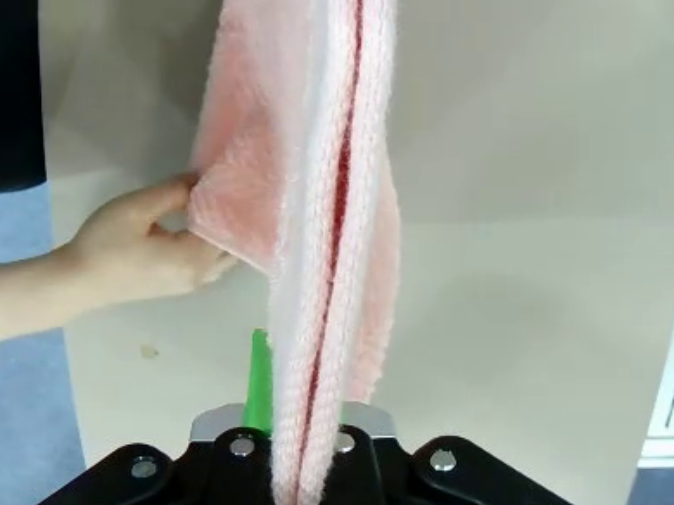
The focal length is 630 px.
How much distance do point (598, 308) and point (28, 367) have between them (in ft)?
5.75

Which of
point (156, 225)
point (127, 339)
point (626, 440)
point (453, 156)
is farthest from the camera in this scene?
point (127, 339)

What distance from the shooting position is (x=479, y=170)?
50.0 centimetres

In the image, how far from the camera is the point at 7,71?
504 millimetres

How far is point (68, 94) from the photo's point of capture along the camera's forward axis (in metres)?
0.54

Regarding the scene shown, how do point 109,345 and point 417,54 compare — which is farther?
point 109,345

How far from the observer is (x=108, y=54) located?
522 millimetres

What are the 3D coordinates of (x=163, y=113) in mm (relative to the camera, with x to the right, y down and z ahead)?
(-153, -122, 530)

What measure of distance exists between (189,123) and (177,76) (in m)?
0.04

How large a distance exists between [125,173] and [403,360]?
307 mm

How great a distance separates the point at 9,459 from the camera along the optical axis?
1.92m

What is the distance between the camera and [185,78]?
0.52 m

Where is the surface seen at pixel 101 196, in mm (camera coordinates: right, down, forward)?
(-224, -51, 564)

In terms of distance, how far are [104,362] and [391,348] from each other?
0.30 metres

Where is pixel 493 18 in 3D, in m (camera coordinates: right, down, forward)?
(0.126, -0.182, 0.461)

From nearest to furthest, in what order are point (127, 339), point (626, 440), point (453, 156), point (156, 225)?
point (156, 225) → point (453, 156) → point (626, 440) → point (127, 339)

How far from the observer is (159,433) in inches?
25.00

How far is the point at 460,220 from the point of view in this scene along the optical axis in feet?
1.69

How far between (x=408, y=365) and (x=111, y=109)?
0.36 m

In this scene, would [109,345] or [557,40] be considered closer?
[557,40]

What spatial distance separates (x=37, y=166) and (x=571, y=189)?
0.53m

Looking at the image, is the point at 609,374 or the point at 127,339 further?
the point at 127,339

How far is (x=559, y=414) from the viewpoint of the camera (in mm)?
553
